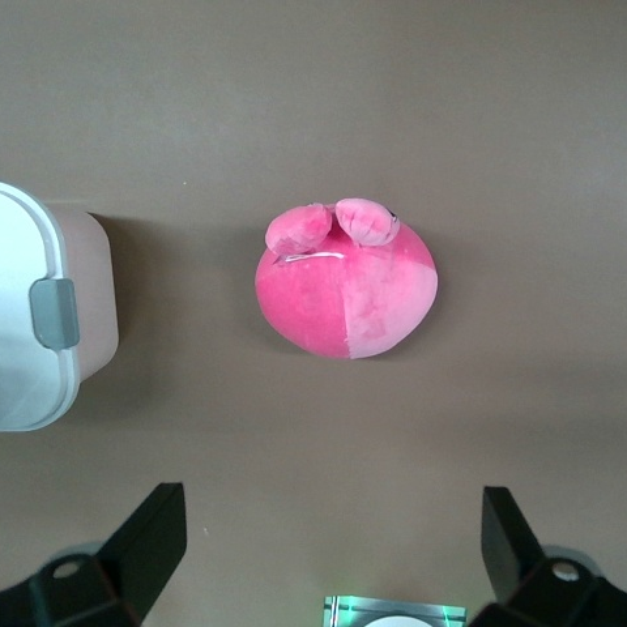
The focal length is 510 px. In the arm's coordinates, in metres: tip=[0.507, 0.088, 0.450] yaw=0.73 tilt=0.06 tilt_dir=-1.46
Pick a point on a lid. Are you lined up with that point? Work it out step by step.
Lid: at (13, 306)
Where the gripper would land: (369, 322)
Error right in the picture ≈ -0.319 m
Error up in the picture ≈ 0.025 m
Picture right, in the arm's axes = (cos(yaw), sin(yaw)) = (cos(0.73), sin(0.73)) = (0.745, 0.667)
Picture up, in the arm's axes = (-sin(yaw), cos(yaw)) = (-0.667, 0.745)
Move = error right × picture right + error up × picture up = -0.319 × (0.745, 0.667) + 0.025 × (-0.667, 0.745) = (-0.254, -0.194) m
Goal = tip + move = (0.507, 0.088) + (-0.254, -0.194) = (0.253, -0.106) m
Length of the move = √((-0.254)² + (-0.194)²) = 0.320 m
Lined up (within 0.02 m)? 0.320 ≥ 0.02, so no
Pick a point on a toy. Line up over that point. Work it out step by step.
Toy: at (345, 273)
Where the gripper would land: (369, 322)
Error right in the picture ≈ -0.021 m
Error up in the picture ≈ 0.048 m
Picture right, in the arm's axes = (cos(yaw), sin(yaw)) = (cos(0.73), sin(0.73)) = (0.745, 0.667)
Picture up, in the arm's axes = (-sin(yaw), cos(yaw)) = (-0.667, 0.745)
Move = error right × picture right + error up × picture up = -0.021 × (0.745, 0.667) + 0.048 × (-0.667, 0.745) = (-0.048, 0.022) m
Goal = tip + move = (0.507, 0.088) + (-0.048, 0.022) = (0.459, 0.110) m
Length of the move = √((-0.048)² + 0.022²) = 0.053 m
Lined up before the move (within 0.02 m)? 0.053 ≥ 0.02, so no
